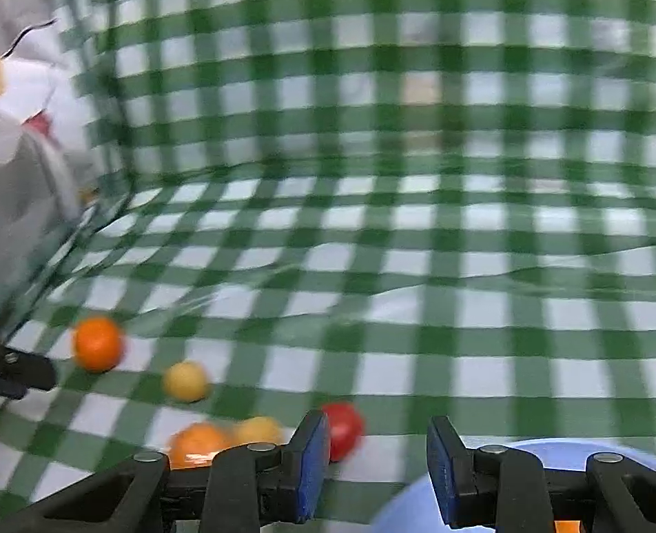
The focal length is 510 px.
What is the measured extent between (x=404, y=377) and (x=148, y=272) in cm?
24.6

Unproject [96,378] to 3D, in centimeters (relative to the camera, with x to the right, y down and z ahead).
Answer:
(-17.1, 7.8, 34.3)

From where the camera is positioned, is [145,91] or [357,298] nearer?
[357,298]

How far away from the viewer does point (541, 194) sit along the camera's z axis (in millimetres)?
442

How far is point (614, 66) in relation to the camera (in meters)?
0.413

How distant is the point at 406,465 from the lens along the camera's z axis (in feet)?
0.871

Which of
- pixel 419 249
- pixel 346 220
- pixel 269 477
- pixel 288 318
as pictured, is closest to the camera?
pixel 269 477

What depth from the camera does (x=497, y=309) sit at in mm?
344

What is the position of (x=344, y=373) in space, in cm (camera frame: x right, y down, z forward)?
(1.0, 6.8, 32.4)

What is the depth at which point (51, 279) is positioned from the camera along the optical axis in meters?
0.457

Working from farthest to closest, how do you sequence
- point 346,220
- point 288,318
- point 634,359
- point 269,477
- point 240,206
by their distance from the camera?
point 240,206
point 346,220
point 288,318
point 634,359
point 269,477

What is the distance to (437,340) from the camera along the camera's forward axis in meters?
0.330

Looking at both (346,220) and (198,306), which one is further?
(346,220)

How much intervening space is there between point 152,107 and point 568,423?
50.6 cm

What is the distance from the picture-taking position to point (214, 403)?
0.319m

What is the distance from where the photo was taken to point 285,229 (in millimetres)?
462

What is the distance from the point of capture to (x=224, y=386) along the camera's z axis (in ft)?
1.079

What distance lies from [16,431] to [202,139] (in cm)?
35.6

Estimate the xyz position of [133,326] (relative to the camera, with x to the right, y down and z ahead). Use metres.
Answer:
(-0.153, 0.045, 0.382)

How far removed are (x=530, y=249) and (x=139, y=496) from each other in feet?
1.230

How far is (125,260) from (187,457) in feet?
0.849

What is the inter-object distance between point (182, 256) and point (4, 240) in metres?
0.185

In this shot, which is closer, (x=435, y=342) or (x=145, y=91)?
(x=435, y=342)
